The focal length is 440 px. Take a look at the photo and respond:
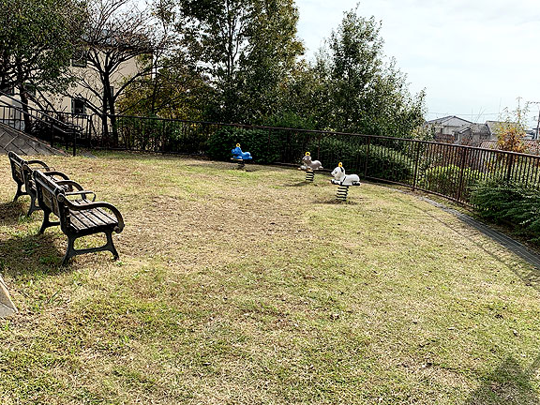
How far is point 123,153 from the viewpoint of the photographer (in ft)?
46.0

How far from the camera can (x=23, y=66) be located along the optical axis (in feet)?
44.3

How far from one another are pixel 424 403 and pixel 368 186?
9.14 meters

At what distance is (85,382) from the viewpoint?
2.65 metres

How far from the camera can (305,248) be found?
5.63m

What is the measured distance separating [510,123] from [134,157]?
48.3 feet

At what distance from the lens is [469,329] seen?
3.74 metres

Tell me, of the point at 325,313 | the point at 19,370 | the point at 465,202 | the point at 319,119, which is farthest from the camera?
the point at 319,119

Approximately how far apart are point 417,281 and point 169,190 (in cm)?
526

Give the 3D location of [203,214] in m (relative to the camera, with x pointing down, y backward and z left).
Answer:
(0.19, -7.03, 1.05)

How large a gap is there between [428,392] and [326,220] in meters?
4.45

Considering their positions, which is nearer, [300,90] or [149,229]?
[149,229]

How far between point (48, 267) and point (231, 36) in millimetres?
16134

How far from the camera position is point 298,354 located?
316 cm

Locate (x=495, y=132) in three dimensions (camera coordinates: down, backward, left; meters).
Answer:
(-2.97, -19.10, -9.58)

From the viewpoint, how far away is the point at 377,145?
12565 mm

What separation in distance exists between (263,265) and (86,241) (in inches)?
81.4

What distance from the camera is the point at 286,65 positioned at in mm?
19793

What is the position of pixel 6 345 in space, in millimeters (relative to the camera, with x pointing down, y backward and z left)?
(953, -2903, 1759)

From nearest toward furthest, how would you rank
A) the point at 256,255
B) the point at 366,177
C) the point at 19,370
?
1. the point at 19,370
2. the point at 256,255
3. the point at 366,177

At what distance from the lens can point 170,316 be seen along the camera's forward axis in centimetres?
355

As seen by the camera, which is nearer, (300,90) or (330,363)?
(330,363)

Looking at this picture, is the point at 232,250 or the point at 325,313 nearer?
the point at 325,313
